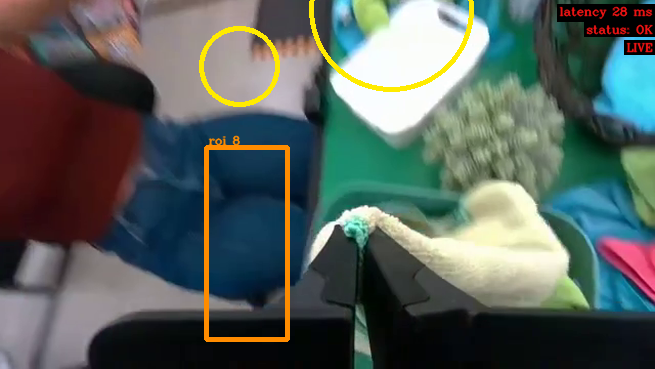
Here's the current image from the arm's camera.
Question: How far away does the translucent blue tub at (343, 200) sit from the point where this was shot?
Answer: Roughly 40 centimeters from the viewpoint.

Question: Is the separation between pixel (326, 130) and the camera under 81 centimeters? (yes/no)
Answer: yes

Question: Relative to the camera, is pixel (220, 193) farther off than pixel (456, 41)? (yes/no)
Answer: yes

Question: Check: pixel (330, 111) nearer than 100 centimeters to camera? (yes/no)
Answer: yes

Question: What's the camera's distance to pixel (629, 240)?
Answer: I'd estimate 37 centimeters.

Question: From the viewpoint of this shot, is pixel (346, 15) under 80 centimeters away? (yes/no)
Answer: yes

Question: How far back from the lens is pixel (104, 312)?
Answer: Depth: 155 centimeters.

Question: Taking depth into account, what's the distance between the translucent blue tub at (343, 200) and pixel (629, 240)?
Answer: About 32 centimeters, straight-line.

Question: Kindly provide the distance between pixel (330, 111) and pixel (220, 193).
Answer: roughly 31 centimeters

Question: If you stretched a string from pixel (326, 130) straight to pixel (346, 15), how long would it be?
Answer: Approximately 20 centimeters.

